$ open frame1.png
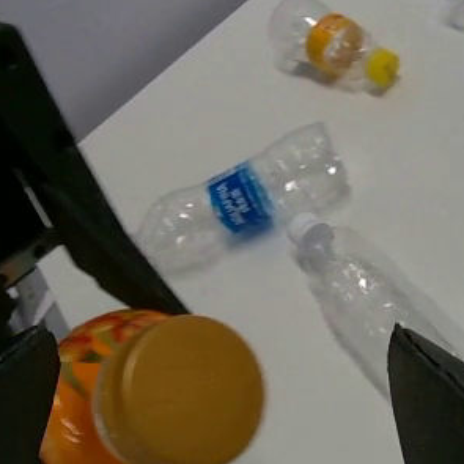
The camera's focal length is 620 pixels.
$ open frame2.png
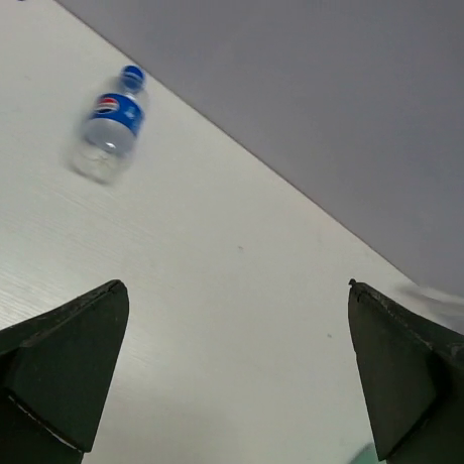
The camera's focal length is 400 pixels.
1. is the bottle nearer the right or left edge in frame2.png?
left
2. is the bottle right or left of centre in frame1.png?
right
